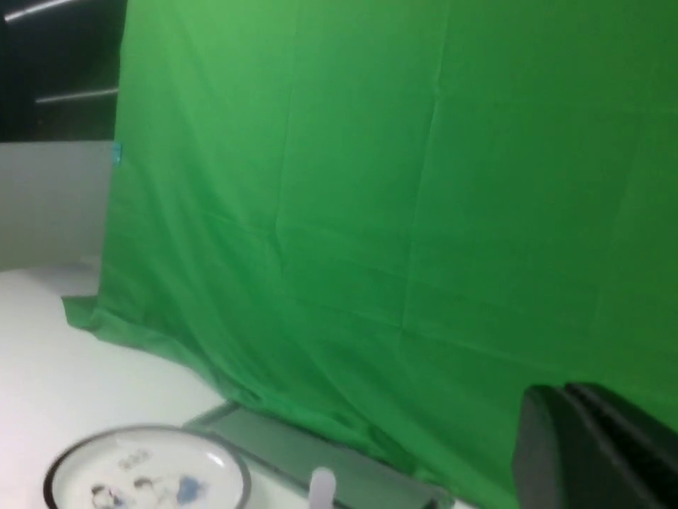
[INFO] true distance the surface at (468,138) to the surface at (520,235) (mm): 111
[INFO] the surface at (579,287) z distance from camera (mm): 614
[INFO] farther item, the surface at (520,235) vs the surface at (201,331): surface at (201,331)
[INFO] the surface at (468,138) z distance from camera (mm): 655
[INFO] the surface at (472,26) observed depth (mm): 644
